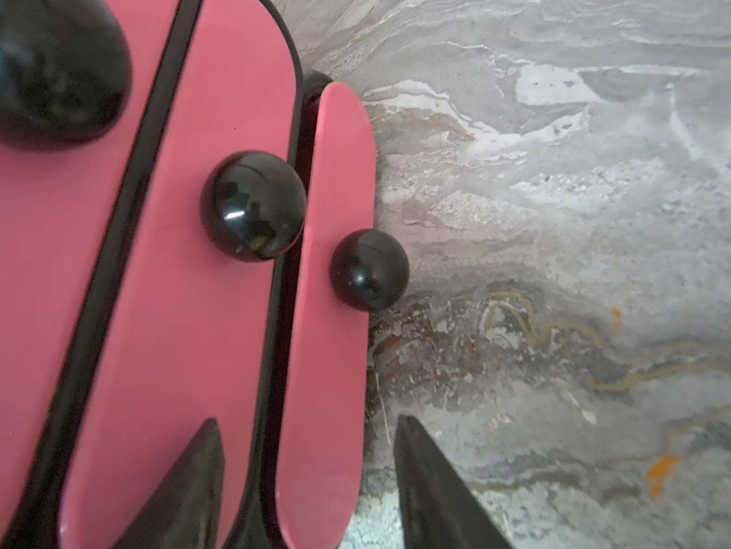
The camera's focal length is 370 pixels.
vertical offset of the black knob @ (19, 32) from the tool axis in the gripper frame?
8.8 cm up
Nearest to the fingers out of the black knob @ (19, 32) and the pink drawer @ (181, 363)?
the pink drawer
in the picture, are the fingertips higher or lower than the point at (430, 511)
higher
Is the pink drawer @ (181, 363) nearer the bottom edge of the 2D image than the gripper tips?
no
